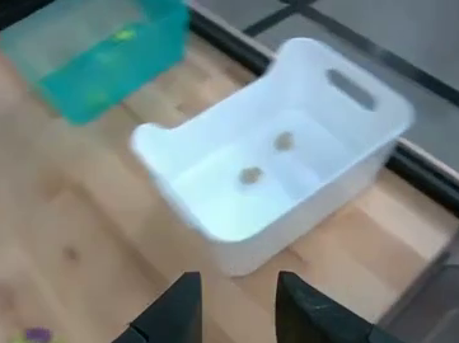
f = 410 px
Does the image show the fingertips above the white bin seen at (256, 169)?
No.
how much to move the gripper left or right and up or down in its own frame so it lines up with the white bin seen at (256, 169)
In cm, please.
3.3 centimetres right, 3.0 centimetres down.
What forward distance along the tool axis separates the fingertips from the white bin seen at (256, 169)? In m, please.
0.282 metres.
